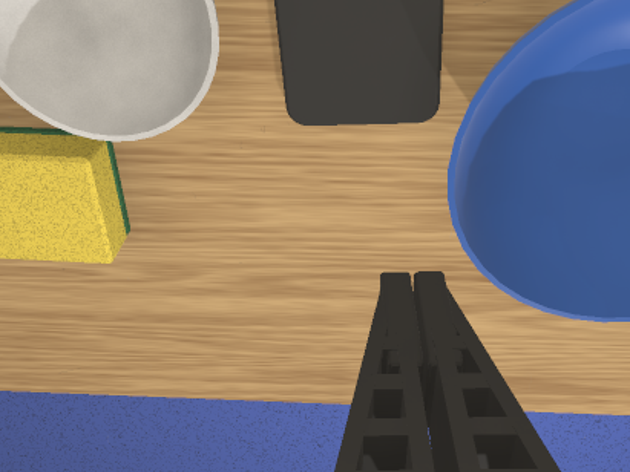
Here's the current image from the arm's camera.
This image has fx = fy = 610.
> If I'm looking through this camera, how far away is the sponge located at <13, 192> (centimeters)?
31.0 cm.
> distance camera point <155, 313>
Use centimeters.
39.8 cm.
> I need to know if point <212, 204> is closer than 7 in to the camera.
No.
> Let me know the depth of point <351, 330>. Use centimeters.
39.3 cm.
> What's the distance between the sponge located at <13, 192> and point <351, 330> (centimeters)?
21.0 cm.
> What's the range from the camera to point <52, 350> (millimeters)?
427 mm.
